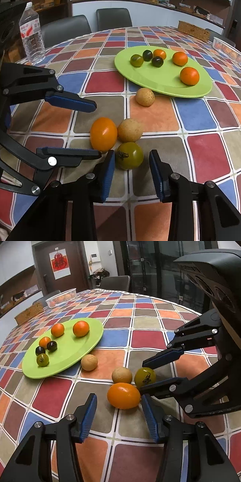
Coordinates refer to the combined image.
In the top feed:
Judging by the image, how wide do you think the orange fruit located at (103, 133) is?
1.1 inches
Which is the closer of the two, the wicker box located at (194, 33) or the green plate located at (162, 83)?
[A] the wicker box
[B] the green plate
[B] the green plate
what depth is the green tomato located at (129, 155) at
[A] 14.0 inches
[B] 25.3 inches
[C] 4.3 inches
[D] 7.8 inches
[C] 4.3 inches
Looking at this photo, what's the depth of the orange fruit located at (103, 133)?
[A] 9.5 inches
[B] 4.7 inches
[B] 4.7 inches
